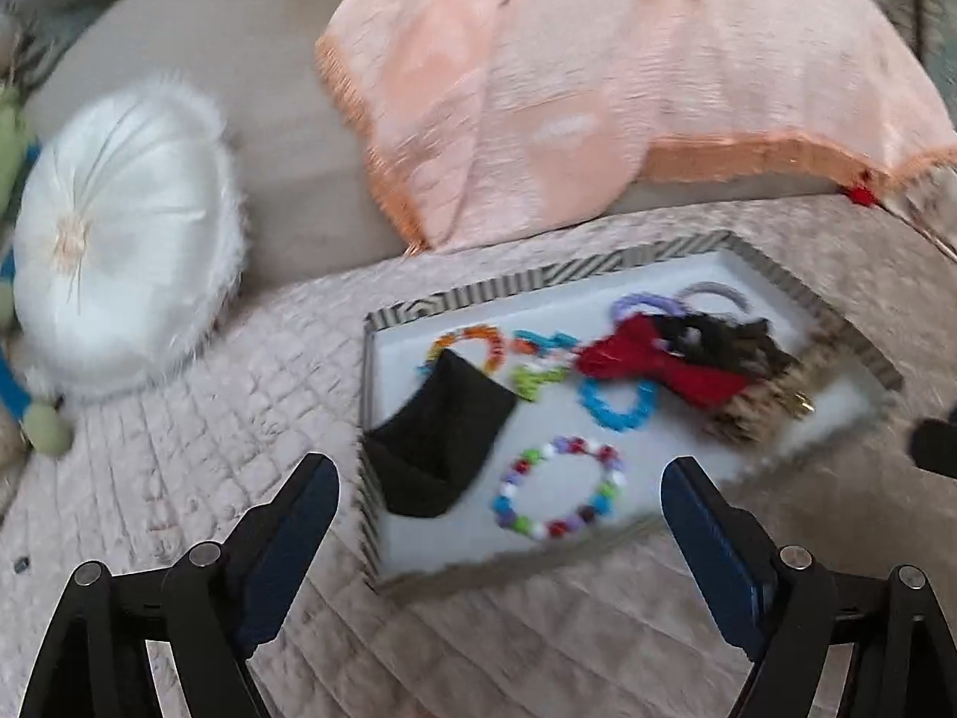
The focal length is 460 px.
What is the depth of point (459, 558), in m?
0.219
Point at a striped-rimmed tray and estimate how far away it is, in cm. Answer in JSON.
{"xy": [506, 291], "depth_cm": 36.6}
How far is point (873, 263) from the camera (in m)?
0.357
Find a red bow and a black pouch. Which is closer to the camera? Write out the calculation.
Red bow: pixel (654, 357), depth ≈ 27.2 cm
Black pouch: pixel (442, 433), depth ≈ 23.2 cm
Compare the depths: 23.2 < 27.2
Closer: black pouch
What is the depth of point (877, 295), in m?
0.319
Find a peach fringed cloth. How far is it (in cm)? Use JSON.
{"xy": [581, 82], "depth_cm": 42.3}
